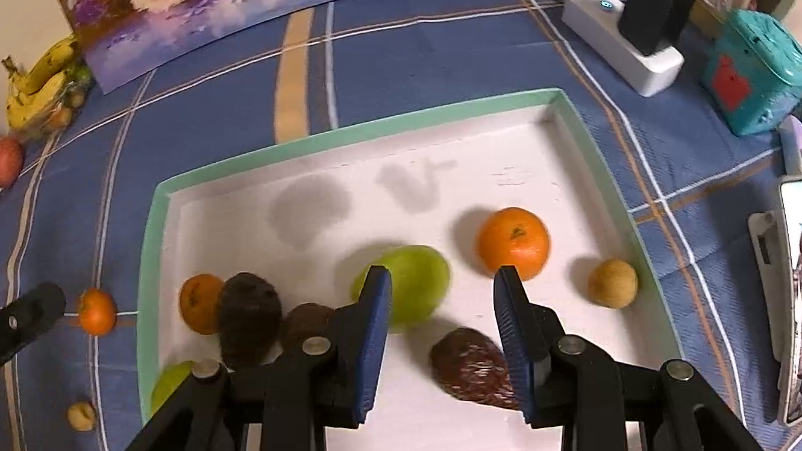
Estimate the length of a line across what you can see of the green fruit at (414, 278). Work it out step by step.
True size ≈ 3.6 cm
Edges: (404, 246), (427, 318)
Size in the image = √((427 − 404)² + (318 − 246)²) = 76 px
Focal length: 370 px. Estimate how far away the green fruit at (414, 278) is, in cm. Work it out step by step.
Depth = focal length × true size / size in the image = 370 × 3.6 / 76 = 17.5 cm
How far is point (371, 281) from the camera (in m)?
0.109
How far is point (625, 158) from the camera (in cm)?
22.9
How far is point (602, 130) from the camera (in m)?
0.239
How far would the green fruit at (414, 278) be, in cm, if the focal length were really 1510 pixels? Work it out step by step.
Depth = focal length × true size / size in the image = 1510 × 3.6 / 76 = 71.5 cm
